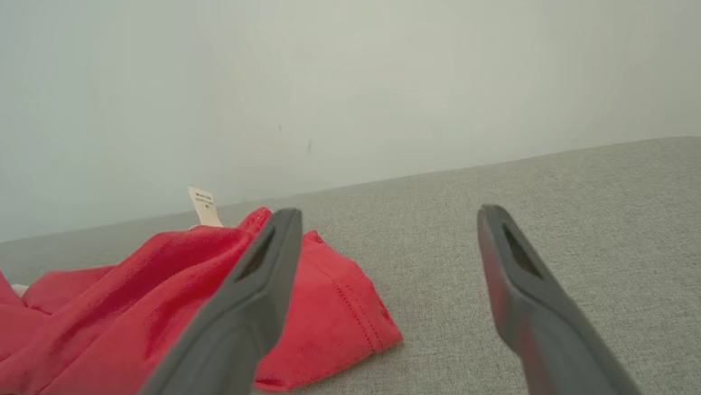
Q1. Give me the range from the camera to the surface at (x=154, y=8). I need it in millimetres. Leave out the unit.
A1. 597

Q2. How far is the surface at (x=259, y=53) from where the picture was taken (millimetres)? Leave out the unit.
A2. 602

Q3. At what distance from the camera does the surface at (x=538, y=348) appear (millimetres)? Leave out the unit.
A3. 73

Q4. Does the surface at (x=413, y=62) lie beyond 1000 millimeters of the camera?
A4. No.

Q5. If I drew a straight line from the surface at (x=154, y=8) to the surface at (x=535, y=52), how long would it be (millimetres)? Leave out the unit.
A5. 490

Q6. the surface at (x=172, y=155) further than 400 millimeters from cam
A6. Yes.

Q7. What depth would a depth sensor at the camera report for the surface at (x=535, y=52) (millimetres)? Leave out the unit.
A7. 550

Q8. Work out how far the surface at (x=642, y=11) is from the camera's viewpoint. I need it in millimetres. Leave out the unit.
A8. 511

